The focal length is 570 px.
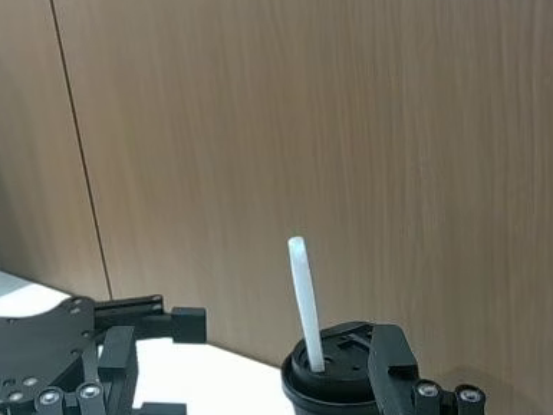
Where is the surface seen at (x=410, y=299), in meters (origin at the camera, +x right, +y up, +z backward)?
(0.103, -0.072, -0.450)

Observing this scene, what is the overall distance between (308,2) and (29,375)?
0.328 meters

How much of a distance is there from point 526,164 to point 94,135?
1.558 ft

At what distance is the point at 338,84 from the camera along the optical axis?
1.428ft

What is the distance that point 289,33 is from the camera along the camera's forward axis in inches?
17.64

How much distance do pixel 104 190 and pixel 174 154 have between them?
0.151 metres

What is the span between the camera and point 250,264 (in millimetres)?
552

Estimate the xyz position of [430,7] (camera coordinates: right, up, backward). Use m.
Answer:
(0.098, 0.128, -0.377)

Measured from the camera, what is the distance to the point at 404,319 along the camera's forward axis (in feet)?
1.506

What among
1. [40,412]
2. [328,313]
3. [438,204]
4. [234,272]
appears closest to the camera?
[40,412]

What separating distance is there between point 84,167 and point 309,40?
0.377 metres

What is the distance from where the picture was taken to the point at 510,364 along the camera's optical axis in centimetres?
41.3

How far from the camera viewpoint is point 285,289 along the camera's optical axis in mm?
533

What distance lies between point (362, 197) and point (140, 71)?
27.4 centimetres

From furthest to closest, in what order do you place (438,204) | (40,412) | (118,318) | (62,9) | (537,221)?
(62,9), (438,204), (537,221), (118,318), (40,412)

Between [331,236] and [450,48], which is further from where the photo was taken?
[331,236]

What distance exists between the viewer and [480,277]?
1.342 feet

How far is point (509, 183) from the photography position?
1.241 ft

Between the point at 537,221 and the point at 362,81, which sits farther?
the point at 362,81

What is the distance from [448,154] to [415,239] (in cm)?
7.0

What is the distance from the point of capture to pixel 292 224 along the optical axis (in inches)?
19.81

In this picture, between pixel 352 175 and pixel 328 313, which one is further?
pixel 328 313

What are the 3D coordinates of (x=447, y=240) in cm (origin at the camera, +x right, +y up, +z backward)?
(12.1, -2.4, -41.7)
